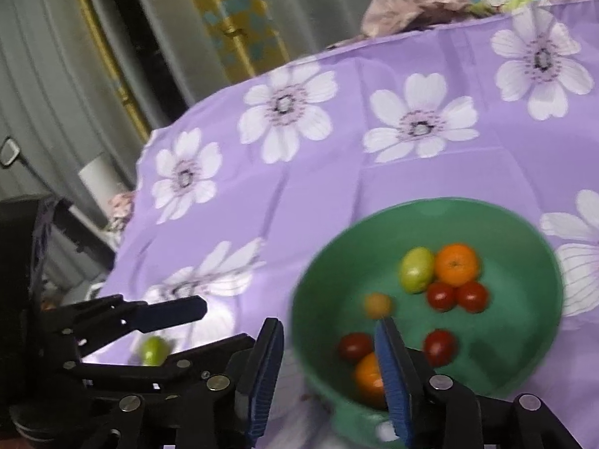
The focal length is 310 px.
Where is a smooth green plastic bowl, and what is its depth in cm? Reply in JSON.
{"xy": [504, 341], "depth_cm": 21.5}
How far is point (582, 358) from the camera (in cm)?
17.3
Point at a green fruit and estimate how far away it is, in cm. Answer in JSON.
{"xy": [416, 267], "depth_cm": 28.2}
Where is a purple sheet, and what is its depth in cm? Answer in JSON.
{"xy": [537, 112], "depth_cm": 46.8}
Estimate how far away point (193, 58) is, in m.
0.901
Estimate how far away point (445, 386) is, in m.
0.073
